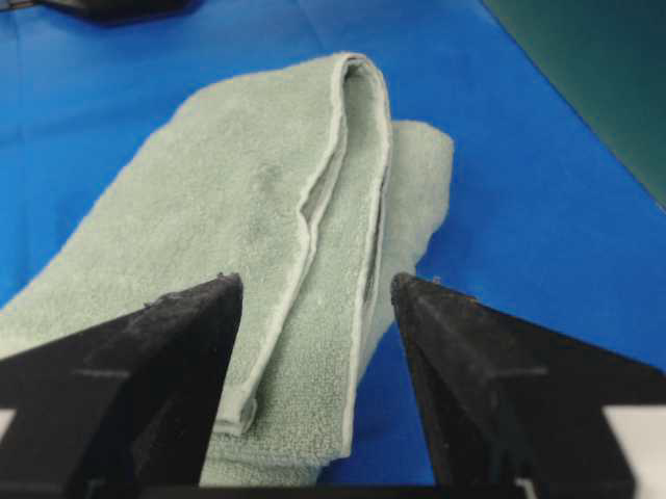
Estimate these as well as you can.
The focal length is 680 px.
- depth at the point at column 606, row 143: 54.5 cm
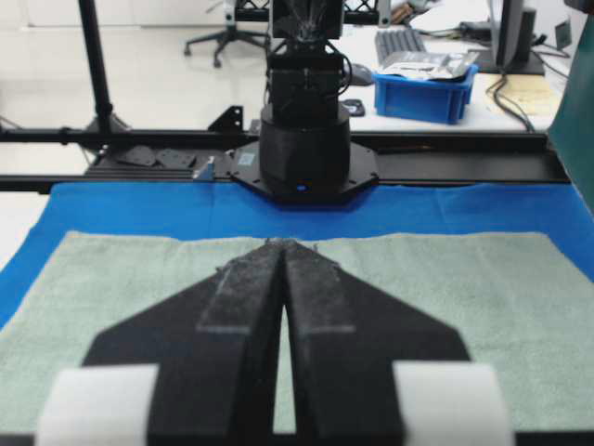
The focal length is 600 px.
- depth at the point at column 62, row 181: 81.5 cm
